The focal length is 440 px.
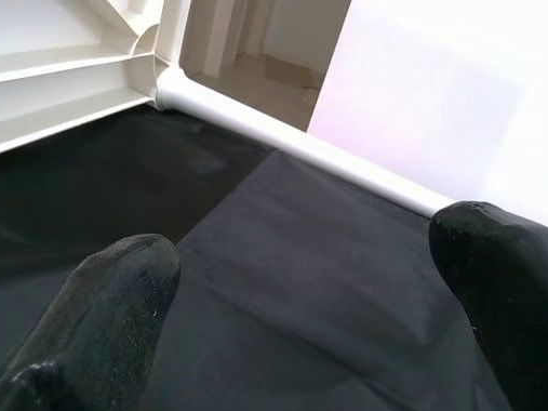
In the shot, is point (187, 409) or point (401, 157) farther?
point (401, 157)

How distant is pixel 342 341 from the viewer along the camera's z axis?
0.30 meters

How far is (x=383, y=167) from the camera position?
1.850 ft

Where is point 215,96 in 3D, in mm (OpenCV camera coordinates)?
(-76, -142, 565)

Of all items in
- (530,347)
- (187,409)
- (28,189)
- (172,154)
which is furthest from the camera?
(172,154)

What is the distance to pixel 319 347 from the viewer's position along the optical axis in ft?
0.95

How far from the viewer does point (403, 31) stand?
0.49 metres

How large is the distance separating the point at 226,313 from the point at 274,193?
7.35 inches

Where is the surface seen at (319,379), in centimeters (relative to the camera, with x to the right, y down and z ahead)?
(2.7, 10.5, 26.7)

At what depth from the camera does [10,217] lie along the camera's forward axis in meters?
0.31

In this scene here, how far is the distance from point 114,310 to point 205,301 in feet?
0.76

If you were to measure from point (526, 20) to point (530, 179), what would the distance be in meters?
0.19

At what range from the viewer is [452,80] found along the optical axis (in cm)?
50.6

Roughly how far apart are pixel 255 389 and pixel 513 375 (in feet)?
0.64

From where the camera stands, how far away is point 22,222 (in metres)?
0.31

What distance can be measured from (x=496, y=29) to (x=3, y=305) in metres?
0.52

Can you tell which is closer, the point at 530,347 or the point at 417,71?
the point at 530,347

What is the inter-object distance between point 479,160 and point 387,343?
0.33 metres

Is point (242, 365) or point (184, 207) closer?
point (242, 365)

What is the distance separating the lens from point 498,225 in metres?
0.08

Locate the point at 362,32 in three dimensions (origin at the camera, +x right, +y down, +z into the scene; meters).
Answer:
(0.103, -0.201, 0.508)

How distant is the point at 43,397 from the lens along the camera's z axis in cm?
5.7

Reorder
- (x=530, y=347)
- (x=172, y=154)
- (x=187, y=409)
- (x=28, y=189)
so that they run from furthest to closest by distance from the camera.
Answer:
(x=172, y=154), (x=28, y=189), (x=187, y=409), (x=530, y=347)
